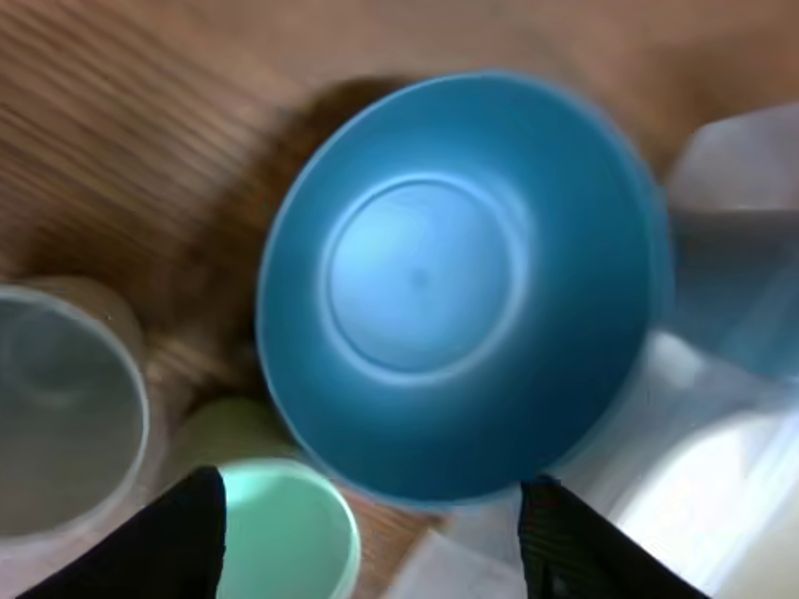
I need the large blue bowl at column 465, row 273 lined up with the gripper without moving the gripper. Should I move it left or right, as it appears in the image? left
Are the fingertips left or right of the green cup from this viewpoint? right
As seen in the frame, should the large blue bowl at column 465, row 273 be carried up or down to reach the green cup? down
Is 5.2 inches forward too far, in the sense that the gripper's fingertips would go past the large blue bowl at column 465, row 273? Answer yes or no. No
